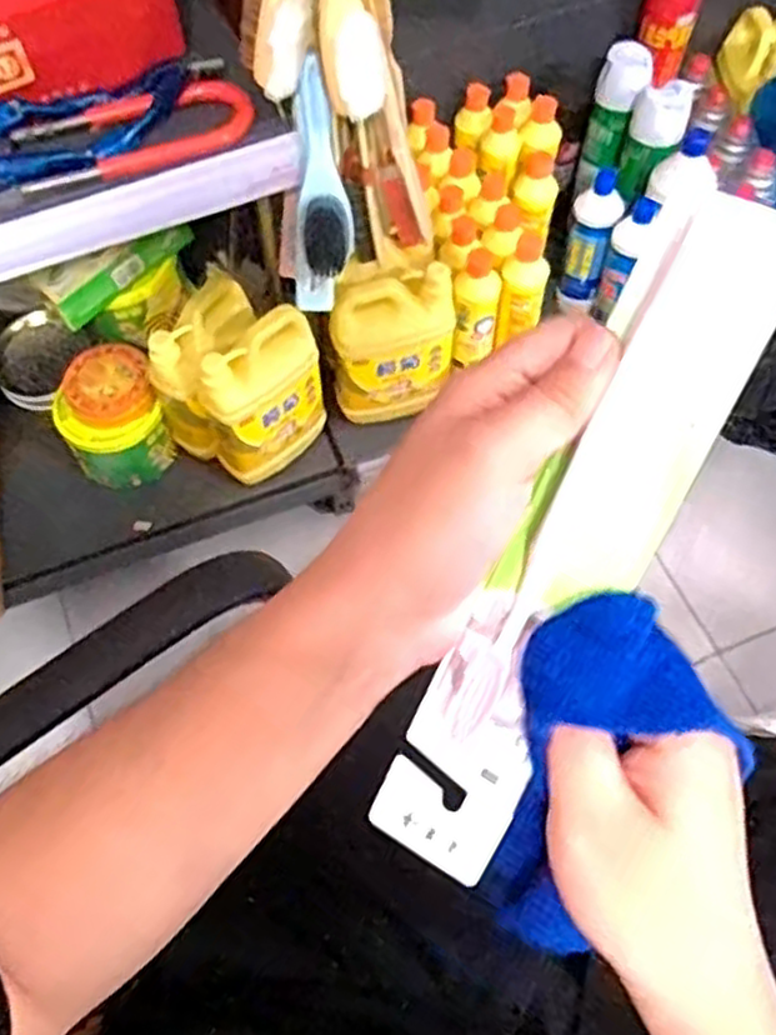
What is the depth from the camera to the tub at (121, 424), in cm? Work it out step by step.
Edge pixels: (87, 348), (132, 488)
True size across the view ≈ 18.7 cm
Size in pixels = √((132 − 87)² + (488 − 348)²) = 147 px
Focal length ≈ 850 px
Depth = focal length × true size ÷ size in pixels = 850 × 18.7 ÷ 147 = 108.1 cm
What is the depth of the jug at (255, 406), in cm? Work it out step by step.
Edge pixels: (264, 314), (264, 481)
True size across the view ≈ 19.6 cm
Size in pixels = 481 − 314 = 167 px
Depth = focal length × true size ÷ size in pixels = 850 × 19.6 ÷ 167 = 99.8 cm
